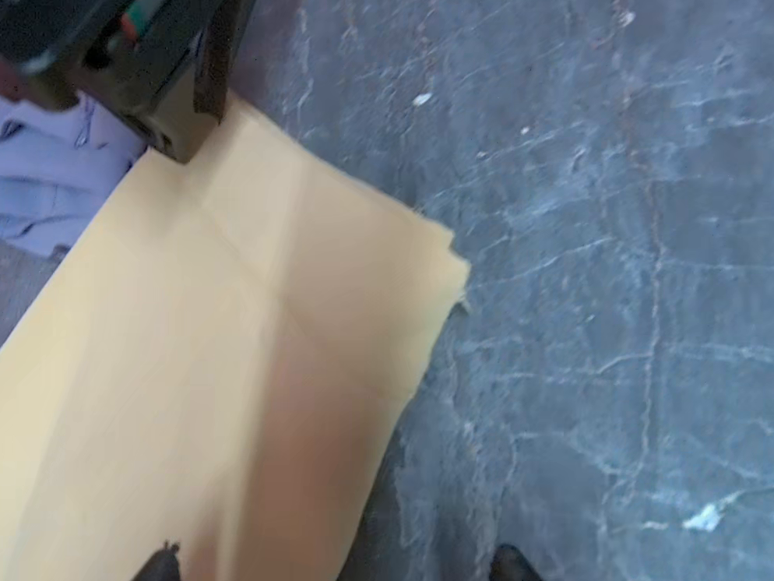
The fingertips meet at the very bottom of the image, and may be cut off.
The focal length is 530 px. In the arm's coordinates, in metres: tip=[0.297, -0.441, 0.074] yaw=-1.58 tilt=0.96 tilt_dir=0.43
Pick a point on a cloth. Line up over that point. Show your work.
Cloth: at (191, 395)
Where the gripper would land: (451, 545)
Offset right in the picture ≈ -0.087 m
Offset up in the picture ≈ 0.044 m
Picture right, in the arm's axes = (cos(yaw), sin(yaw)) = (cos(-1.58), sin(-1.58)) = (-0.009, -1.000)
Picture up, in the arm's axes = (-sin(yaw), cos(yaw)) = (1.000, -0.009)
Move = offset right · picture right + offset up · picture up = -0.087 · (-0.009, -1.000) + 0.044 · (1.000, -0.009) = (0.045, 0.087) m
Goal = tip + move = (0.297, -0.441) + (0.045, 0.087) = (0.342, -0.354) m
Length of the move = √(0.045² + 0.087²) = 0.098 m
Lined up before moving (within 0.02 m)? 0.098 ≥ 0.02, so no
